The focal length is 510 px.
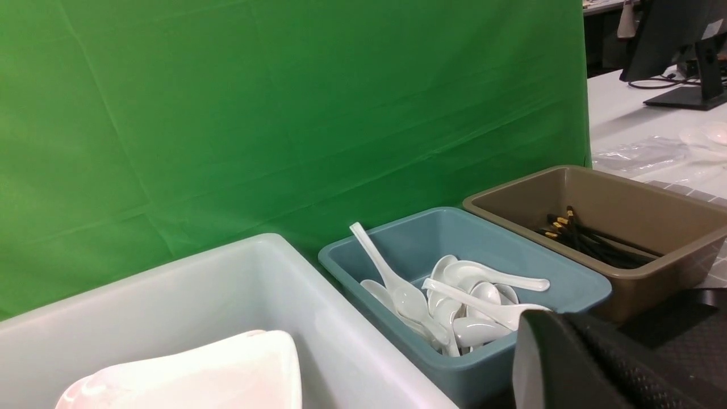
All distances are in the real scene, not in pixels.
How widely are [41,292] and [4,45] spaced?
26.0 cm

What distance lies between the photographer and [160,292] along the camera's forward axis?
1.922 feet

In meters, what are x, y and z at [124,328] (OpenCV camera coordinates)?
(-0.269, 0.132, 0.578)

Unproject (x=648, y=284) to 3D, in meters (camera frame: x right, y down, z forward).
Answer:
(0.314, 0.082, 0.573)

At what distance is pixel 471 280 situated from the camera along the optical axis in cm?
68.4

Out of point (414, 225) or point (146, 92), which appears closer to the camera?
point (146, 92)

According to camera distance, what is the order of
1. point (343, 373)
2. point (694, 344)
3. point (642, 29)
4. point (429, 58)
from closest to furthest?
point (343, 373) → point (694, 344) → point (429, 58) → point (642, 29)

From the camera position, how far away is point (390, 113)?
713 millimetres

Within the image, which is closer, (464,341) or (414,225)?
(464,341)

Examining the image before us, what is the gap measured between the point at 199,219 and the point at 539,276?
0.42m

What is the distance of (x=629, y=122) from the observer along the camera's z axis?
1.35 m

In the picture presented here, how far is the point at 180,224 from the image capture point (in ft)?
2.02

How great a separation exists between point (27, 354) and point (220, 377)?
7.90 inches

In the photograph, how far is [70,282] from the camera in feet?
1.89

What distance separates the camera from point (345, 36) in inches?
25.52

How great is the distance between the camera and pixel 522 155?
864mm

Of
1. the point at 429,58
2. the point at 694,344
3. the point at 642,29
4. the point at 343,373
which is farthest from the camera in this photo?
the point at 642,29

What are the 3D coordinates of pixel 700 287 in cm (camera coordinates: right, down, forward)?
(41.9, 9.6, 64.6)

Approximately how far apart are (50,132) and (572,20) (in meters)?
0.76

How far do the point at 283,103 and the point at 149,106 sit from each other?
0.15 m

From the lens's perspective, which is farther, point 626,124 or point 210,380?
point 626,124

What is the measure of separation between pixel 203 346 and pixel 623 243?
0.62m

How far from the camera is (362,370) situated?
1.400 ft
